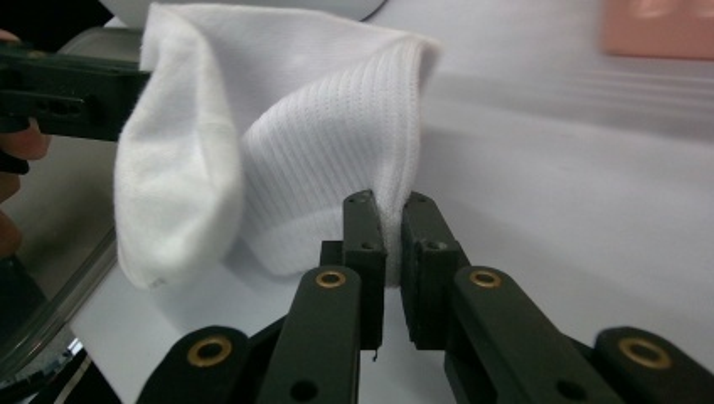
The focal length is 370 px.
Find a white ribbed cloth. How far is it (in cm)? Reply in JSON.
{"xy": [271, 128], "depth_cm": 9.7}
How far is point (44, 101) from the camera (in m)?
0.110
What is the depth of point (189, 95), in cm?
9.7
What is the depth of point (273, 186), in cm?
10.5
